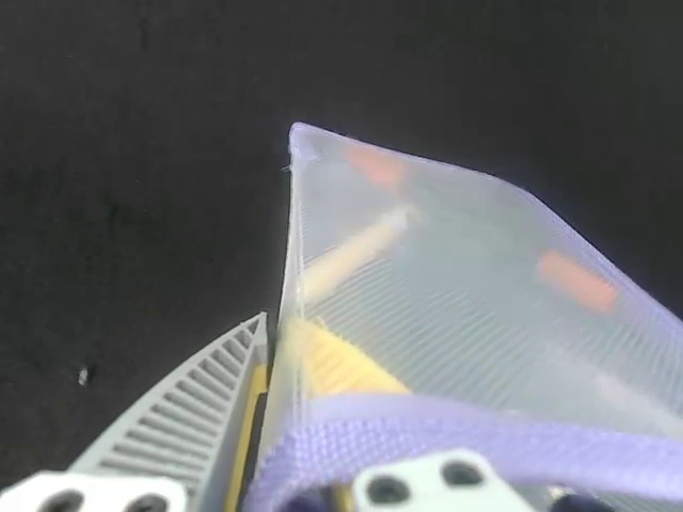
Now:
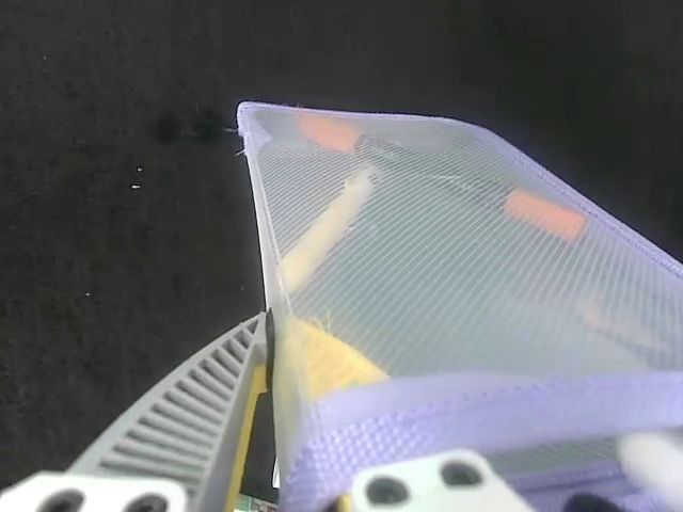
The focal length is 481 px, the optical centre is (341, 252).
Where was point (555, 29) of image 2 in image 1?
out of view
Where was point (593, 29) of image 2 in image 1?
out of view
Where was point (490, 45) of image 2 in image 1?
out of view
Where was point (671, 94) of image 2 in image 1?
out of view
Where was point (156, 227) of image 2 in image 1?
hidden
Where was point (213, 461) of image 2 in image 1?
on the gripper
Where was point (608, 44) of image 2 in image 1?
out of view
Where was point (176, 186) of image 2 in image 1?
hidden
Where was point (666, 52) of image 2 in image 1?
out of view
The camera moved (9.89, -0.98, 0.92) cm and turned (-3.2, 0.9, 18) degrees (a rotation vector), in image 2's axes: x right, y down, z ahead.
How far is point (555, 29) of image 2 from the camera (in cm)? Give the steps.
Match in image 1: out of view, so can't triangulate
Depth by eye: about 29.4 cm
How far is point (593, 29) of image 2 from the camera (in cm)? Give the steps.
Match in image 1: out of view, so can't triangulate
Depth by eye: about 29.6 cm
